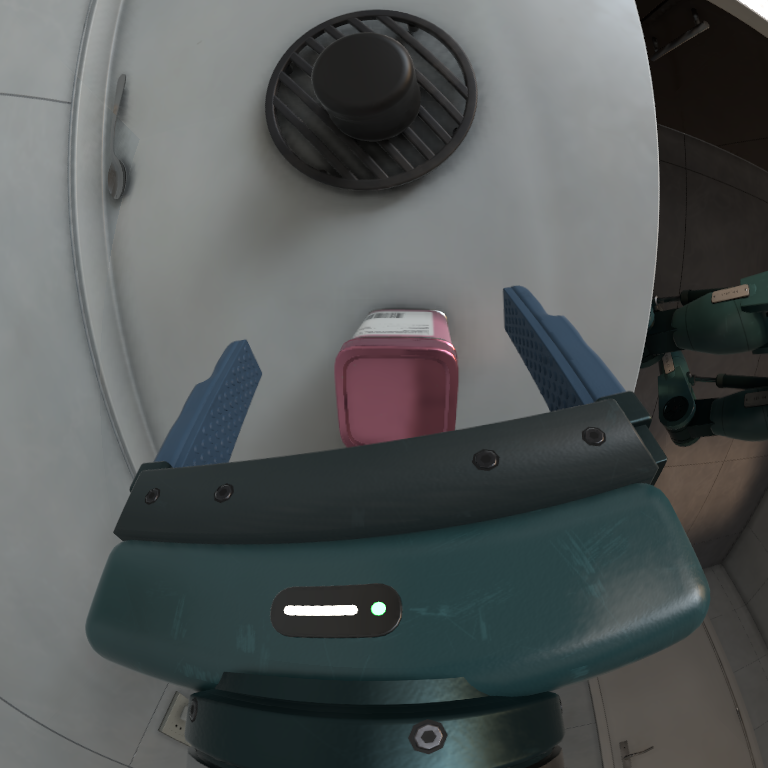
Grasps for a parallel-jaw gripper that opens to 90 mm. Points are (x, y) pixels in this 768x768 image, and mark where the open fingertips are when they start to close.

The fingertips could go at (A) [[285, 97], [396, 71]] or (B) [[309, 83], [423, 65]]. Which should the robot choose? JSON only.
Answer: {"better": "B", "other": "finger_hits_object"}

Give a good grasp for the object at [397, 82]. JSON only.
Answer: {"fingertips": [[307, 85], [425, 66]]}

